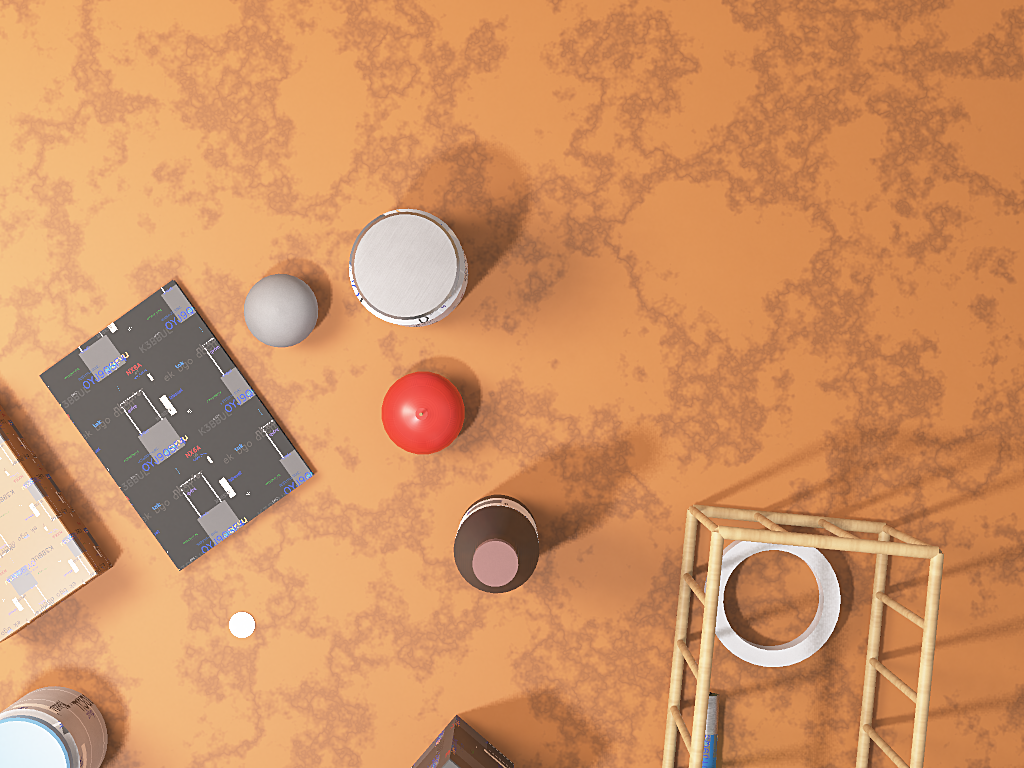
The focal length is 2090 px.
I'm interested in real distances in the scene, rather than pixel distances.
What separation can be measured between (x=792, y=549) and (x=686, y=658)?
13.4 cm

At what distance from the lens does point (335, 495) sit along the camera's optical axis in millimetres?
1598

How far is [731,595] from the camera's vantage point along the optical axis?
1.598m

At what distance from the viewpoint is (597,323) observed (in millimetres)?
1596

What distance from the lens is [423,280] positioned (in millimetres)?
1461

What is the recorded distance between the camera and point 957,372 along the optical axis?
1.596 meters

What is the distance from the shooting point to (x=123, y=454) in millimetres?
1587

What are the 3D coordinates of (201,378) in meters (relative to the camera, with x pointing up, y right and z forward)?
(0.004, -0.236, 1.586)

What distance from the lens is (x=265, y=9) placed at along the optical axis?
1.592m

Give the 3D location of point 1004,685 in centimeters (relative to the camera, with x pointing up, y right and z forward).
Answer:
(-23.1, 37.7, 159.9)

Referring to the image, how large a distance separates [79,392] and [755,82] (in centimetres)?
56.5

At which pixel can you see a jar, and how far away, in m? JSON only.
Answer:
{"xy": [408, 268], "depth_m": 1.461}

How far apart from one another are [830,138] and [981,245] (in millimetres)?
141

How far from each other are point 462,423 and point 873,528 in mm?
323

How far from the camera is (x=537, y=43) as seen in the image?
62.71 inches

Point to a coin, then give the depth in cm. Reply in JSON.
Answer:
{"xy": [242, 624], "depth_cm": 159.7}
